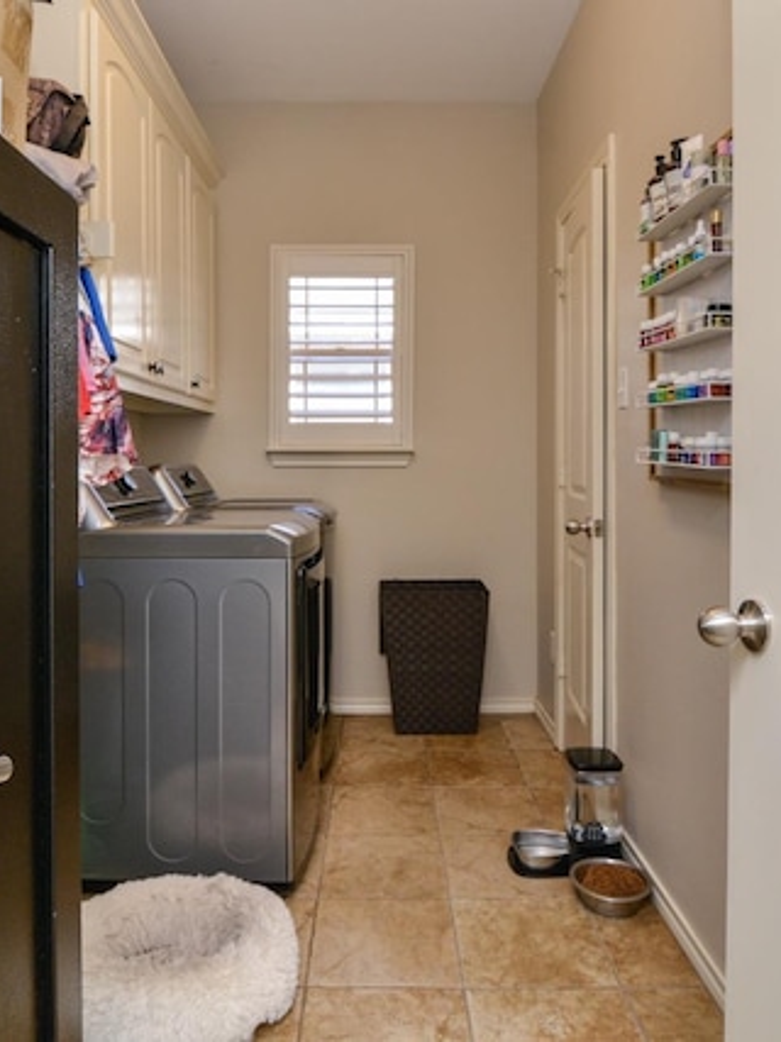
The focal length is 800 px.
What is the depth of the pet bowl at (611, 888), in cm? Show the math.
Edges: (572, 886), (651, 886)
Real size ≈ 20.2 cm
Apparent size = 651 − 572 = 79 px
Depth = focal length × real size / apparent size = 800 × 20.2 / 79 = 204.6 cm
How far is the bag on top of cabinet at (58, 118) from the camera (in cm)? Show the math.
Edges: (58, 81), (58, 153)
Real size ≈ 15.1 cm
Apparent size = 153 − 81 = 72 px
Depth = focal length × real size / apparent size = 800 × 15.1 / 72 = 167.8 cm
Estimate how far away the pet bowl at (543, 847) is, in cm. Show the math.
Edges: (509, 848), (571, 848)
Real size ≈ 17.4 cm
Apparent size = 571 − 509 = 62 px
Depth = focal length × real size / apparent size = 800 × 17.4 / 62 = 224.5 cm
